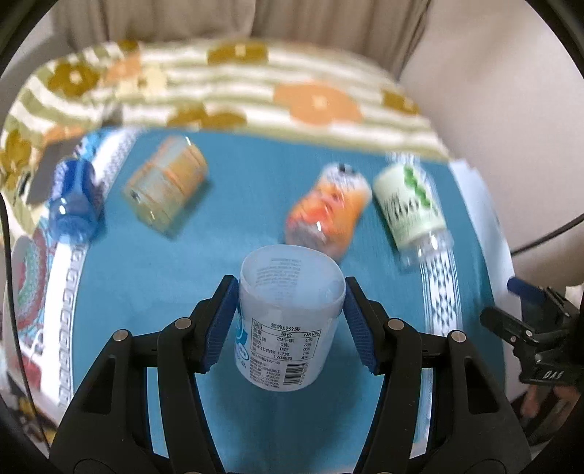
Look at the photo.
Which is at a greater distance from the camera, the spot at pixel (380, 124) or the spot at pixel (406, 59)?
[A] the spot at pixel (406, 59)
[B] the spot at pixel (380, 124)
[A] the spot at pixel (406, 59)
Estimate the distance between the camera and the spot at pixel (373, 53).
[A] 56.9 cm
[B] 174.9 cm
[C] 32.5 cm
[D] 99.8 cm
[D] 99.8 cm
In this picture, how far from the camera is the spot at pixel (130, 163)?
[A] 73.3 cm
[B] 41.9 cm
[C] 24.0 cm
[C] 24.0 cm
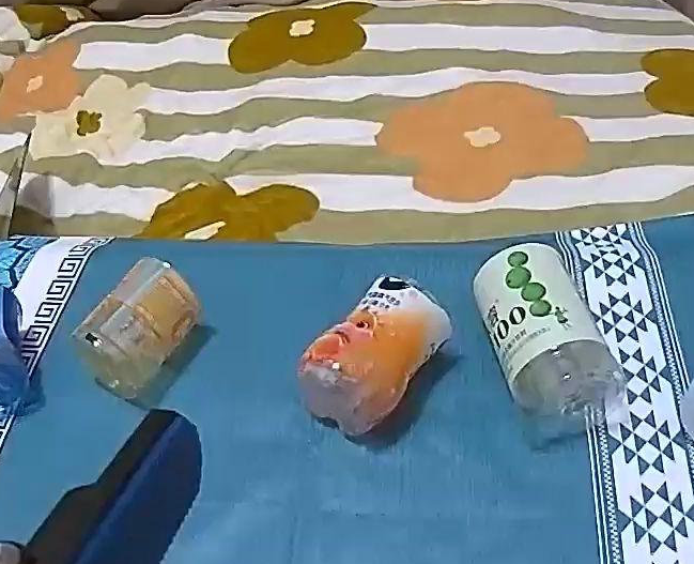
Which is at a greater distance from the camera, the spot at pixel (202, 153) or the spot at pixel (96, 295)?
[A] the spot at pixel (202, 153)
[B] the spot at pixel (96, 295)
[A] the spot at pixel (202, 153)
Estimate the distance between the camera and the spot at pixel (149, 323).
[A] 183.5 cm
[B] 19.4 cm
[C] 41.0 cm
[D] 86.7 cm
[C] 41.0 cm
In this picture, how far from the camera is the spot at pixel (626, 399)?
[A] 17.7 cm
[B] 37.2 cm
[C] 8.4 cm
[B] 37.2 cm
